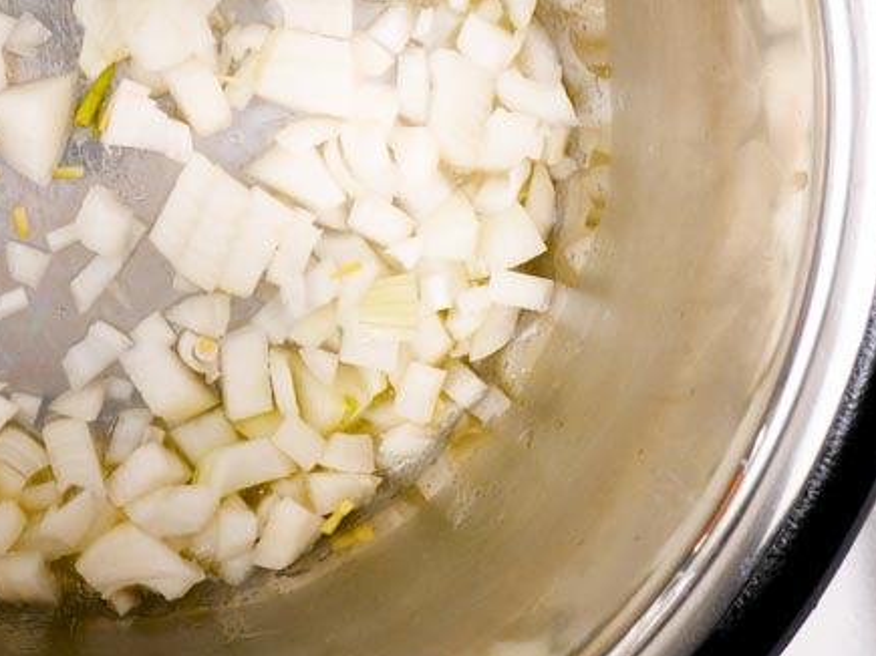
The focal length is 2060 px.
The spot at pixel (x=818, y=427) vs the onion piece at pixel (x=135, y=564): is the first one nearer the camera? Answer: Yes
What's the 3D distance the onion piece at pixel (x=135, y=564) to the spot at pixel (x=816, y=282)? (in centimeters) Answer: 15.1 centimeters
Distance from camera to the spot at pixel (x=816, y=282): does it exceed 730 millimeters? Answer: No
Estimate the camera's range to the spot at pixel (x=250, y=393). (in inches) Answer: 15.8 inches
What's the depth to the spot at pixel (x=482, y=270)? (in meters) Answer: 0.394 meters
